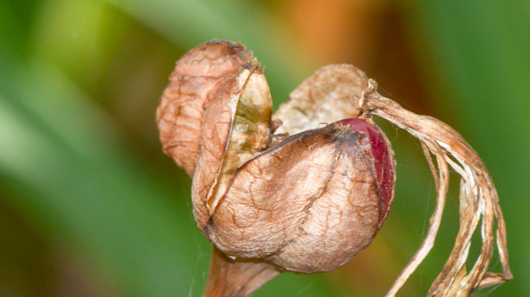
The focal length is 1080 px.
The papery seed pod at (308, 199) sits 3.1 inches from the camera.
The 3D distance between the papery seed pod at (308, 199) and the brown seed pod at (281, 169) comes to 0.1 inches.
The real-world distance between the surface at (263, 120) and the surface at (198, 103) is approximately 0.2 inches.
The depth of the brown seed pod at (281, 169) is 3.1 inches.
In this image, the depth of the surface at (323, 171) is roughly 3.1 inches.
